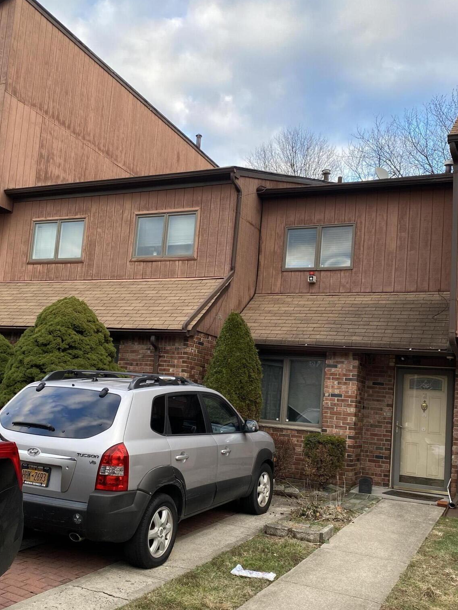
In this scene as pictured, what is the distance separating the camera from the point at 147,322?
10485 mm

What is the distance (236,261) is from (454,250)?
171 inches

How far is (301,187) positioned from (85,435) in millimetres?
8477

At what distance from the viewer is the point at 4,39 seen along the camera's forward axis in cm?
1474

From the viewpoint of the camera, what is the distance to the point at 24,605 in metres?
4.25

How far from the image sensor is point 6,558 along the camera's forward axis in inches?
142

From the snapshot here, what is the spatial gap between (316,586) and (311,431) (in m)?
5.48

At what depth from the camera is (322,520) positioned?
7.41 metres

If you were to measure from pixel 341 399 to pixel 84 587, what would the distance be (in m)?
6.37

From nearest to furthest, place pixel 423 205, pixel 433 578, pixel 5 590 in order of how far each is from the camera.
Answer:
pixel 5 590 < pixel 433 578 < pixel 423 205

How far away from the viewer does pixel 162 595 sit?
4.55m

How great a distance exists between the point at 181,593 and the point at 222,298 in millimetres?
7025

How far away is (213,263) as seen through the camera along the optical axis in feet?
38.3

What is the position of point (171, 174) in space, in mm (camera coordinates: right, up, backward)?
(-1172, 2656, -12116)

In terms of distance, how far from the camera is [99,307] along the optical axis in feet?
38.0

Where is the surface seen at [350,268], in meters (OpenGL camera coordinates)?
(2.44, 0.73, -11.73)

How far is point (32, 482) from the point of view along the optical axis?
5045 mm

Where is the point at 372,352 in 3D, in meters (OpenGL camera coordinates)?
(2.48, -0.82, -9.99)

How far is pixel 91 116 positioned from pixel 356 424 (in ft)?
38.4

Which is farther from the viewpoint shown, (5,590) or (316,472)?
(316,472)

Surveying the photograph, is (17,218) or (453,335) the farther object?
(17,218)

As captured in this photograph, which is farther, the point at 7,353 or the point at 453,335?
the point at 7,353

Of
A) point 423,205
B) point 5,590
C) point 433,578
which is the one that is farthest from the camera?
point 423,205
